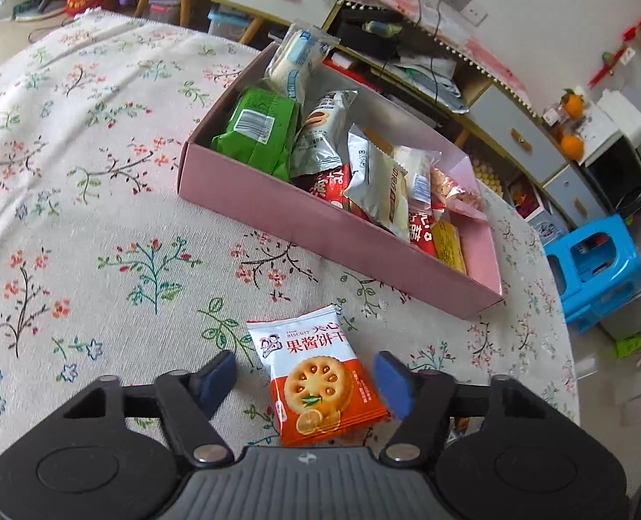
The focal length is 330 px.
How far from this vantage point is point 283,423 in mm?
126

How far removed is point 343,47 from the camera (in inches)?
34.14

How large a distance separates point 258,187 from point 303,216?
32 mm

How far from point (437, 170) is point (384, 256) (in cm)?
14.7

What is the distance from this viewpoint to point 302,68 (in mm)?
249

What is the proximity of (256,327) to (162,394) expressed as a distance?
9.3cm

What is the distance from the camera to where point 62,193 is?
152 mm

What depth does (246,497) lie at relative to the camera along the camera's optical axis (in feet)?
0.15

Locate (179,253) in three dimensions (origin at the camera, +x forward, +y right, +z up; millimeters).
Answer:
(170, -78, 4)

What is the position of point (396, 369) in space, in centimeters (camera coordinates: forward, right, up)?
(11.5, 2.9, -4.1)

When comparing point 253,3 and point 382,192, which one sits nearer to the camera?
point 382,192

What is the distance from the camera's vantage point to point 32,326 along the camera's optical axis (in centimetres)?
11.2

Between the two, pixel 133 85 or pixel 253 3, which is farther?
pixel 253 3

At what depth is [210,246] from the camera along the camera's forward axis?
180 millimetres

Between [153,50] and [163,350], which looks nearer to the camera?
[163,350]

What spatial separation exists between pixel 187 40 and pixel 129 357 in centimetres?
34.1

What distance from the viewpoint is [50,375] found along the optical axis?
0.11m

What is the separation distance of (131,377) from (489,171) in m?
1.48

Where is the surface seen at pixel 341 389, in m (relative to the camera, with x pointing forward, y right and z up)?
(0.140, 0.010, -0.059)

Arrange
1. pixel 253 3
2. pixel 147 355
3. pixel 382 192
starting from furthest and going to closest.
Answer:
pixel 253 3, pixel 382 192, pixel 147 355

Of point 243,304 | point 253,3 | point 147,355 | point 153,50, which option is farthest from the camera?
point 253,3

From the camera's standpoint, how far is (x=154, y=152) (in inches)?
7.73

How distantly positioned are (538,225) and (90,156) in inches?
60.08
